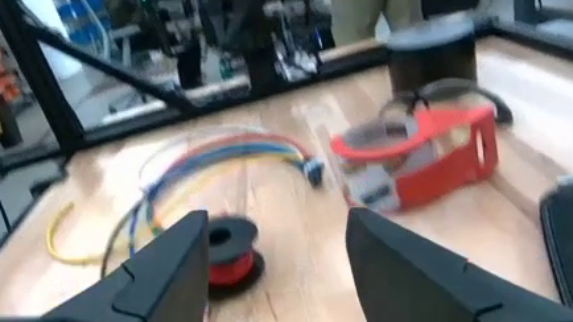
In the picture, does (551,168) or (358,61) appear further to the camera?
(358,61)

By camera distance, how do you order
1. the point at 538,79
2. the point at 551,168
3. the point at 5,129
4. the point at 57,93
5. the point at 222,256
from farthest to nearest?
the point at 5,129
the point at 57,93
the point at 538,79
the point at 551,168
the point at 222,256

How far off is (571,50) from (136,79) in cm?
61.8

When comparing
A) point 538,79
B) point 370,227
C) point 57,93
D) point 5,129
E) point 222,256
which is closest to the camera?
point 370,227

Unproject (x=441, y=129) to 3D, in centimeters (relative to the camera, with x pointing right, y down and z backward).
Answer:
(12.3, -2.5, -35.7)

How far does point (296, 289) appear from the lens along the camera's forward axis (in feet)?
1.048

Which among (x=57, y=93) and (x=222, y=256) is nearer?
(x=222, y=256)

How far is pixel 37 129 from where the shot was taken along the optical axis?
3715 mm

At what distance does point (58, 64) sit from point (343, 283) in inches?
24.02

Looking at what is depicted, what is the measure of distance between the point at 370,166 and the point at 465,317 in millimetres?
300

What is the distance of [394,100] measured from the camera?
1.889 feet

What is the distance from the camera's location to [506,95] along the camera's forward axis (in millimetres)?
515

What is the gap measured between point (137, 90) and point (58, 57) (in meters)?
0.140

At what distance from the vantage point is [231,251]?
0.318 metres

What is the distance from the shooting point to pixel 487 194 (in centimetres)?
36.6

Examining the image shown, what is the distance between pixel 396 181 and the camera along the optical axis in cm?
35.8

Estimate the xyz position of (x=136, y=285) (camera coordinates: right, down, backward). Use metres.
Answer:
(-0.023, 0.019, -0.063)

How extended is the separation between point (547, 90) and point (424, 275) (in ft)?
1.688

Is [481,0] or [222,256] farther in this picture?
[481,0]

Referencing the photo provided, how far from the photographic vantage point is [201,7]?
0.482 meters

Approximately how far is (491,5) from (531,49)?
3472 millimetres

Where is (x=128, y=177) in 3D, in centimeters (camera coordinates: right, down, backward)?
(-22.1, 2.3, -57.5)

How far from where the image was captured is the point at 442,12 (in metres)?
3.789
